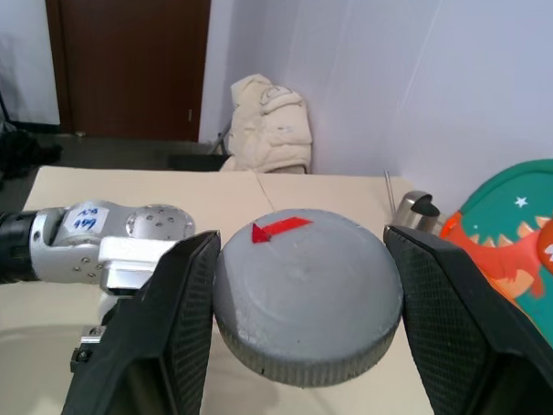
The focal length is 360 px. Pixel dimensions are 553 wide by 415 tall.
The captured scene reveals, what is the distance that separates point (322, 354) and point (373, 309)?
0.055ft

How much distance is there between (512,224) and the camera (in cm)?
47.5

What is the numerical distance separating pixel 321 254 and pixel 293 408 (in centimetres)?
32.2

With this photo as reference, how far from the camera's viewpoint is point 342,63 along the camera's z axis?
1130mm

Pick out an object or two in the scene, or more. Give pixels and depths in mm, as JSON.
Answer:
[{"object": "lid", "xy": [307, 306], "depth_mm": 81}]

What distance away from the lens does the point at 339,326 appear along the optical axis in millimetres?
78

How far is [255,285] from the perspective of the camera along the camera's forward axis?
0.086m

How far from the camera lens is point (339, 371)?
7.4 centimetres

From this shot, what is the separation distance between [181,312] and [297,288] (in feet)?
0.097

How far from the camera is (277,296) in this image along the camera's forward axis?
0.273 ft

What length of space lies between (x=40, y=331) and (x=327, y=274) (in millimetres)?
385

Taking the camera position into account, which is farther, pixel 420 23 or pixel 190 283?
pixel 420 23

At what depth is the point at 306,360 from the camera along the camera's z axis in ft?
0.238

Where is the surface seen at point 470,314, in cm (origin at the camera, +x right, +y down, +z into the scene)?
(3.3, 1.8, 6.1)

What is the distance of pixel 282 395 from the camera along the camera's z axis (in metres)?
0.363

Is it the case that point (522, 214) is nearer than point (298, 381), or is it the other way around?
point (298, 381)

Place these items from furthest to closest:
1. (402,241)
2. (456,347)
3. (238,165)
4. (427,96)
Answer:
(238,165) → (427,96) → (402,241) → (456,347)

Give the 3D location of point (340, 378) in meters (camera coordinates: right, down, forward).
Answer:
(0.014, 0.036, 0.075)
